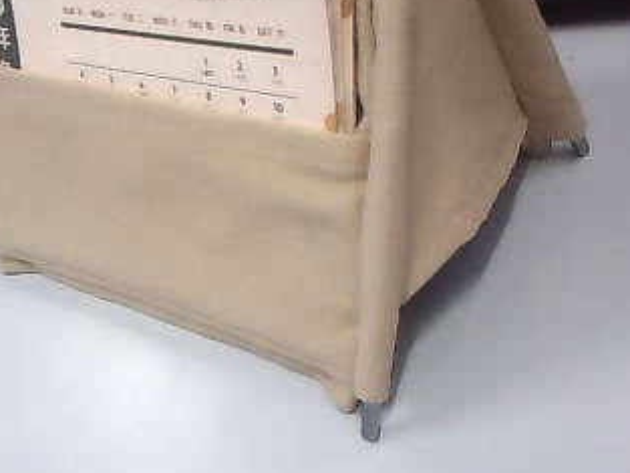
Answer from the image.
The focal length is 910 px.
Between the calendar at (x=180, y=19) and the surface at (x=143, y=218), the distance is 0.066 metres.
The calendar at (x=180, y=19) lies at roughly 0.250 metres from the camera.
The surface at (x=143, y=218) is more remote from the camera than the surface at (x=413, y=75) by 0.065 metres.
Measured from the camera, the surface at (x=321, y=323) is 0.250 metres away.
